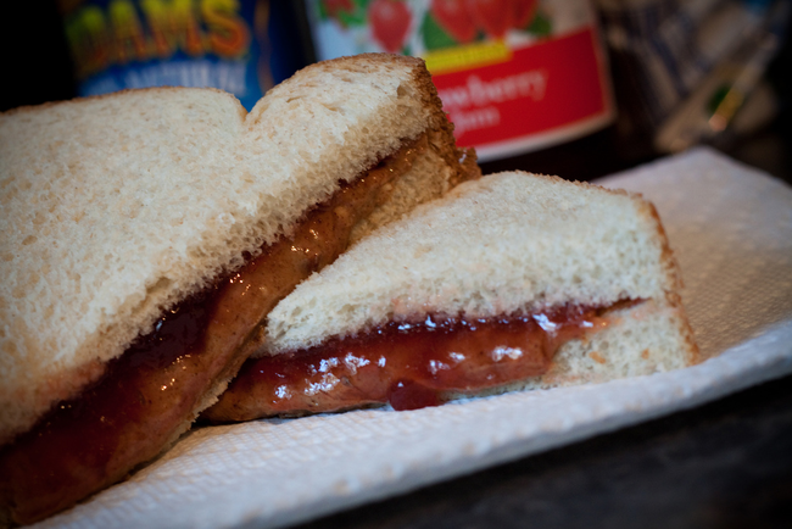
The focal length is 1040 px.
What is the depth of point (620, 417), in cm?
17.3
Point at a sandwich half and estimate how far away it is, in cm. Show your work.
Position in the image: (475, 304)
Endpoints: (205, 413), (673, 260)
Span in the image = √((673 - 205)² + (413 - 260)²) = 492 px
Real span ≈ 9.5 cm
Distance from the camera = focal length × real span / span in the image = 1040 × 9.5 / 492 = 20.1 cm
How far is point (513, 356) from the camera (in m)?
0.198
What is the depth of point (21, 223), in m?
0.223
